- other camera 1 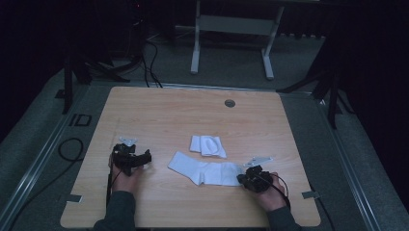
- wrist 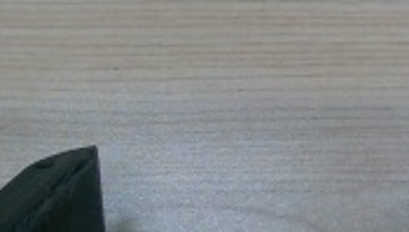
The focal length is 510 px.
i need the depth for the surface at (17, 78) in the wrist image about 13.1 centimetres
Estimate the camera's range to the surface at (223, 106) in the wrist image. about 12.1 centimetres
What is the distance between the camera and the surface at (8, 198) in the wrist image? about 7.7 centimetres
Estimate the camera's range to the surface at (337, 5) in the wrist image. about 13.4 centimetres
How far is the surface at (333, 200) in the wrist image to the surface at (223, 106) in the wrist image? about 3.4 centimetres
